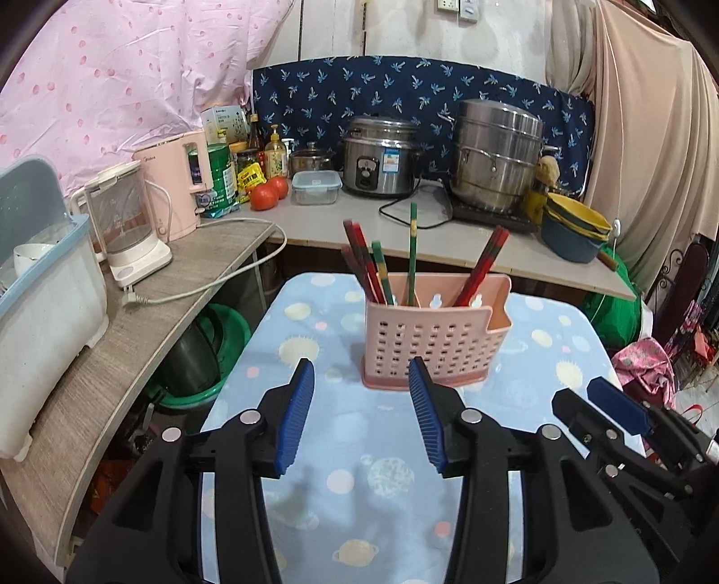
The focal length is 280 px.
(1) Say the depth of the small table at pixel 396,486. (Unit: centimetres) Just the number.
Solution: 24.9
(2) Find the stacked steel steamer. Give the pixel, then the depth in centimetres.
Solution: 495,161, 61.5 cm
(3) Find the distance between pixel 438,160 and the pink kettle at pixel 175,184. (Unit: centimetres) Just the number.
Solution: 95.4
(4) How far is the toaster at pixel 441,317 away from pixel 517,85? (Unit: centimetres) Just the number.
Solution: Can't see any toaster.
(5) Where in the image can you see a rice cooker?
Solution: 381,157
(6) Which one is closer up, pixel 160,263 or pixel 571,131?
Solution: pixel 160,263
(7) What is the depth separation between pixel 213,152 and pixel 570,138, the farther of the two? (Unit: centimetres) Just the number.
Solution: 11.7
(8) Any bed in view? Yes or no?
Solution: No.
